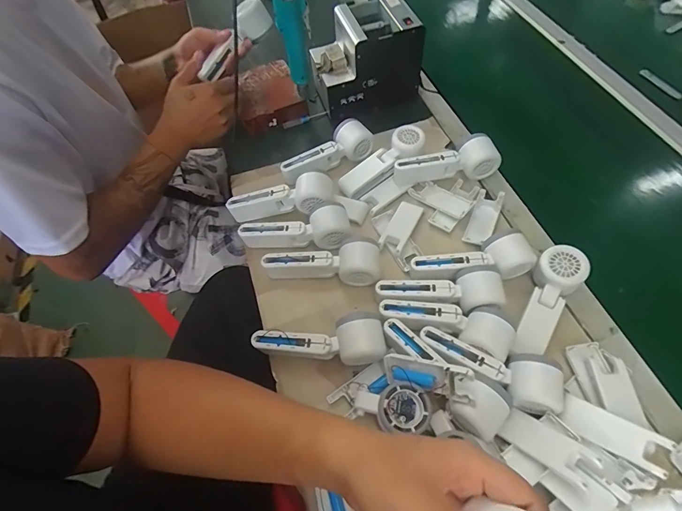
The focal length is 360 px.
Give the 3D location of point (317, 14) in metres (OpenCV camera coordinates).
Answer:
(-0.073, -0.738, 1.117)

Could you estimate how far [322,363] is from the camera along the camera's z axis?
0.478 meters

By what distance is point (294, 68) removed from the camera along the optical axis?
62.4cm

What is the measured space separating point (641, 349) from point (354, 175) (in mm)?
564

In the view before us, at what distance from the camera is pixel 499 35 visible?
5.296ft

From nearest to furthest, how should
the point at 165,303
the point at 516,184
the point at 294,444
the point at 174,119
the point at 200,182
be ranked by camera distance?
the point at 294,444
the point at 174,119
the point at 200,182
the point at 516,184
the point at 165,303

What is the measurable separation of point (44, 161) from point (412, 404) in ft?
1.766

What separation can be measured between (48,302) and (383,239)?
5.034ft

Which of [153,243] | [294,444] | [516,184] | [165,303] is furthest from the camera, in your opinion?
[165,303]

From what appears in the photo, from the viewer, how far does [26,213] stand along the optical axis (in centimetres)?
46.6

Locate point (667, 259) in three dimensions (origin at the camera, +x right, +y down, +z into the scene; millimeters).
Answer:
(549, 6, 612)

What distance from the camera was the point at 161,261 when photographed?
0.746 m

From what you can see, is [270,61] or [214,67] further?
[270,61]

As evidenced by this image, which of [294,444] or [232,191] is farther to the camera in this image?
[232,191]

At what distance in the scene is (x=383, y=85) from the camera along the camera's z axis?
68.7 cm

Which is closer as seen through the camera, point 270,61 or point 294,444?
point 294,444

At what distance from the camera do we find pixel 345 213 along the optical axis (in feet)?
1.849

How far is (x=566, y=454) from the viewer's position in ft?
1.215

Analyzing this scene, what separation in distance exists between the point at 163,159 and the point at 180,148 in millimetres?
56

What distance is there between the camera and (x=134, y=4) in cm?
125.1

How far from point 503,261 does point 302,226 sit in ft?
0.943

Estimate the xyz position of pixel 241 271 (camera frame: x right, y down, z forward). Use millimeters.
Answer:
(-173, 27, 632)

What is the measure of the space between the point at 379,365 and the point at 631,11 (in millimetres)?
1123
